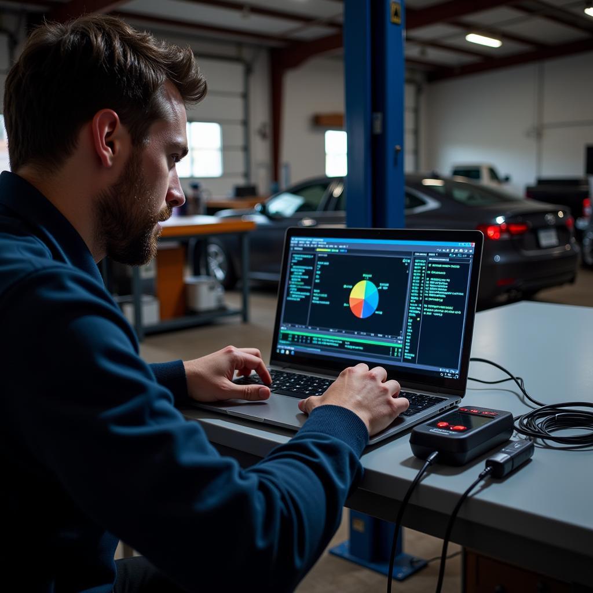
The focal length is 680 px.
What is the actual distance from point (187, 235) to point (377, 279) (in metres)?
4.15

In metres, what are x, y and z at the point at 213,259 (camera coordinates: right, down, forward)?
(-0.92, -0.42, 7.57)

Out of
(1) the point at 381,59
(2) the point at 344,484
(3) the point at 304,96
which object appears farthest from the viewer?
(3) the point at 304,96

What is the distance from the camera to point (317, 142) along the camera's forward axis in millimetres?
14312

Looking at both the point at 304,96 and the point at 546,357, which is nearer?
the point at 546,357

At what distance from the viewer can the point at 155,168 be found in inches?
37.5

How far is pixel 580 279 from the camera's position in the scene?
8.02 metres

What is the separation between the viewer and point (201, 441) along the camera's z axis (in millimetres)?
746

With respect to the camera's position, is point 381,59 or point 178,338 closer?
point 381,59

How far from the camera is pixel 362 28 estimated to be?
2252 millimetres

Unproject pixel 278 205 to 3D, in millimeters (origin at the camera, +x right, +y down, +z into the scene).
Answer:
(-184, -914, 6859)

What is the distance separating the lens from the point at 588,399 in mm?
1261

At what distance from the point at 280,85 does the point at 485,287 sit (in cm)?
941

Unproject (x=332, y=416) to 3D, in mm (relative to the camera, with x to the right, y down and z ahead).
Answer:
(51, 169, 955)

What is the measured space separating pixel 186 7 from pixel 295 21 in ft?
6.49

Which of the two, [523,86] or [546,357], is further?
[523,86]

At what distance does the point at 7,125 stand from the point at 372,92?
1.61 metres

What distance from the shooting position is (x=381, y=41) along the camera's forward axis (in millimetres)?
2291

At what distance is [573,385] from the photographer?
134 cm

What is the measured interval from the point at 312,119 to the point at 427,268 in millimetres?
13388

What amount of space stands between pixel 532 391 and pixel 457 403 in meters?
0.18

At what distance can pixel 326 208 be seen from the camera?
640 cm

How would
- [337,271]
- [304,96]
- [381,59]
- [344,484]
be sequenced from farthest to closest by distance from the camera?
[304,96] → [381,59] → [337,271] → [344,484]
